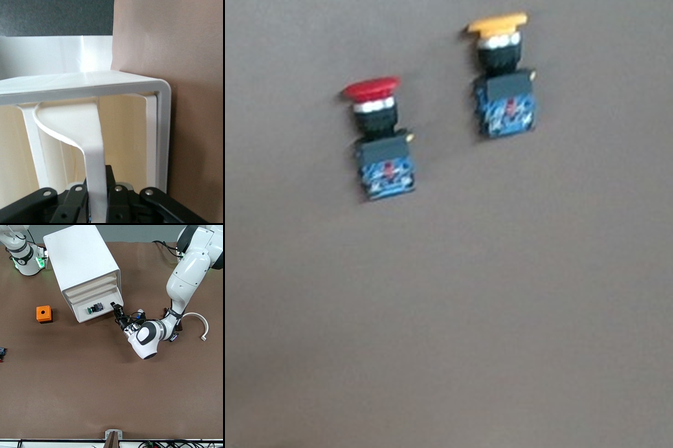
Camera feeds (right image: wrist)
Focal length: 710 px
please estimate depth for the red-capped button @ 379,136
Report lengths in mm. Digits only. 494
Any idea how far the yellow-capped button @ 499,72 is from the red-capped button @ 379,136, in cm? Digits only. 9.3
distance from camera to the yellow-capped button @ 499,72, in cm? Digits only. 51.0
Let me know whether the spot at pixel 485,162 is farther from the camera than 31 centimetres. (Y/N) Y.
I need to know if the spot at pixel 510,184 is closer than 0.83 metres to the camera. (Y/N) Y.
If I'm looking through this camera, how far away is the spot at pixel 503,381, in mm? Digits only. 575
